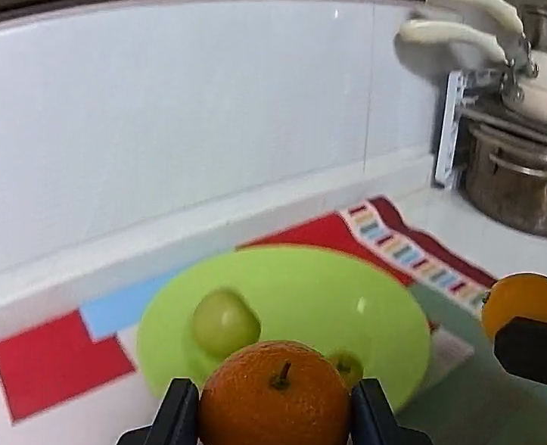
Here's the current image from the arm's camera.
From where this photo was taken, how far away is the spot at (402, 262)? Approximately 455 millimeters.
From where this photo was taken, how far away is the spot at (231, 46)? Approximately 388 millimeters.
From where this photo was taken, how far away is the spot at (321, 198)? Approximately 505 millimeters.
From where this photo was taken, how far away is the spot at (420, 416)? Approximately 285 millimeters.
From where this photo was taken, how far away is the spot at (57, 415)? Approximately 282 millimeters.
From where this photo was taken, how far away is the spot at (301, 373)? Approximately 105 millimeters.
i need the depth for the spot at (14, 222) Approximately 329 millimeters.
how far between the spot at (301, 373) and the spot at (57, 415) Approximately 258 millimeters.
